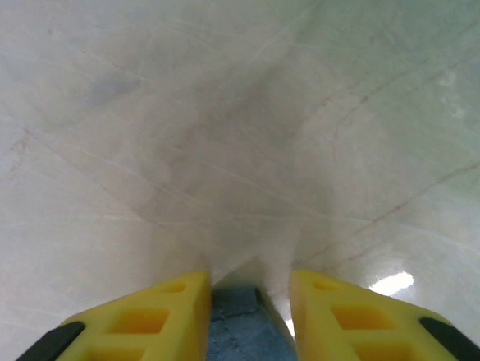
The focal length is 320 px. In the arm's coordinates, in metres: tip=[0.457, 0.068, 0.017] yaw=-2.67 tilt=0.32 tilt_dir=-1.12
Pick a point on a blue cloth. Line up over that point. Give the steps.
Blue cloth: at (244, 334)
Where the gripper would land: (249, 283)
Offset right in the picture ≈ -0.001 m
Offset up in the picture ≈ -0.013 m
Picture right, in the arm's axes = (cos(yaw), sin(yaw)) = (cos(-2.67), sin(-2.67)) = (-0.891, -0.454)
Picture up, in the arm's axes = (-sin(yaw), cos(yaw)) = (0.454, -0.891)
Move = offset right × picture right + offset up × picture up = -0.001 × (-0.891, -0.454) + (-0.013) × (0.454, -0.891) = (-0.005, 0.012) m
Target = tip + move = (0.457, 0.068) + (-0.005, 0.012) = (0.452, 0.080) m
Length of the move = √((-0.005)² + 0.012²) = 0.013 m
Lined up before the move (within 0.02 m)? 0.013 < 0.02, so yes
